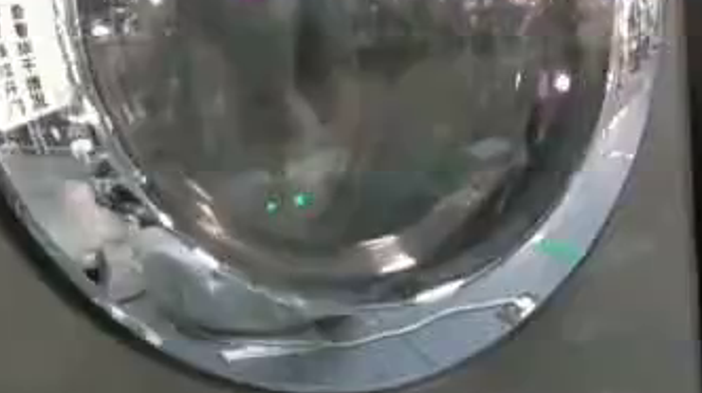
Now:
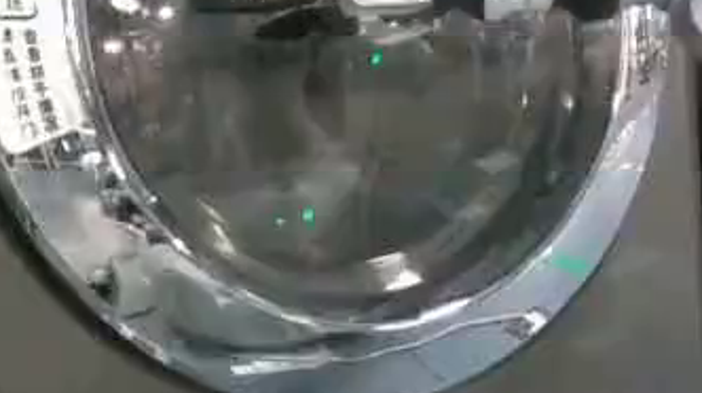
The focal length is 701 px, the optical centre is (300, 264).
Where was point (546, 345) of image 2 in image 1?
[536, 331]
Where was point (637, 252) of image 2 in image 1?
[628, 237]
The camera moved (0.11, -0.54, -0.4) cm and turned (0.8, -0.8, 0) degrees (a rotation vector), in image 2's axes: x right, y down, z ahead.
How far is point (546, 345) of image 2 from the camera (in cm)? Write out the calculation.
In image 1: (536, 331)
Lens distortion: small
With the camera's turn undone = (536, 331) rotated by (-0.8, 0.8, 0) degrees = (547, 341)
Shift in y = 341 - 345 = -4 px, too small to triangulate
Depth ≈ 61.9 cm
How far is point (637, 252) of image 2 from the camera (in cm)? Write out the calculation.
In image 1: (628, 237)
Lens distortion: small
With the camera's turn undone = (628, 237) rotated by (-0.8, 0.8, 0) degrees = (640, 247)
Shift in y = 247 - 252 = -5 px, too small to triangulate
Depth ≈ 64.6 cm
